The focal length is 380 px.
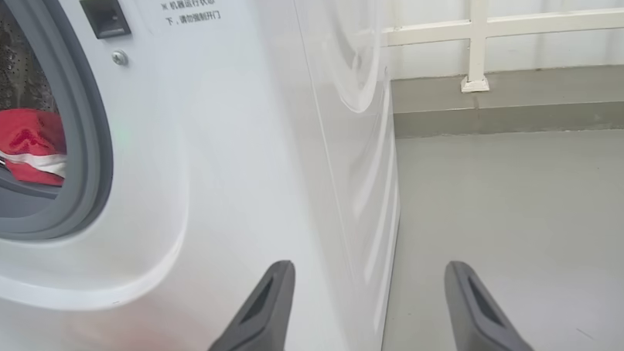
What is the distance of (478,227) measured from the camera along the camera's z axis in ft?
2.370

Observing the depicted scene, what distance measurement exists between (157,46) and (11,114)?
32.7 cm

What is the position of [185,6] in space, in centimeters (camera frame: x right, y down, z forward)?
(-6.1, -8.1, 20.9)

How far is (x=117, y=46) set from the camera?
25.4 centimetres

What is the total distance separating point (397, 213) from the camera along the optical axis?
72.6 centimetres

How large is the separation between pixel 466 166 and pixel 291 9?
0.789m

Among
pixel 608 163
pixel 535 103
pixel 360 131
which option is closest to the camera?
pixel 360 131

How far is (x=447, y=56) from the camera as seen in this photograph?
1192 millimetres

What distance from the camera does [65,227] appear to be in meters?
0.367

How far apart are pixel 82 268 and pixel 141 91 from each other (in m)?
0.235

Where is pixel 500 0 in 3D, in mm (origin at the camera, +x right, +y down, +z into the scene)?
(510, -473, 1057)

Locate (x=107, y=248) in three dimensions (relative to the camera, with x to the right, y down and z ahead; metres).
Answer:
(-0.192, 0.070, 0.372)

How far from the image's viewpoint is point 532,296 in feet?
1.819

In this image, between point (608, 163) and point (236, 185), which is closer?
point (236, 185)

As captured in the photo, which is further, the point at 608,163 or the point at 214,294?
the point at 608,163

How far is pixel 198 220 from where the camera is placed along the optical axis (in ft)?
0.947

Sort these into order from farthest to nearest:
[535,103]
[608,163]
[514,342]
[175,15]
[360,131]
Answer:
[535,103]
[608,163]
[360,131]
[175,15]
[514,342]

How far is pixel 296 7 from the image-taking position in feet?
0.817

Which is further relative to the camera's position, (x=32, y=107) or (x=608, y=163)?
(x=608, y=163)

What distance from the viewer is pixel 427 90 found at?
1.188 m

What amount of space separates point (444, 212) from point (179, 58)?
2.223 feet

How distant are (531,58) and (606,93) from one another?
282 mm

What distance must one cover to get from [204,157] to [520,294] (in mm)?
548
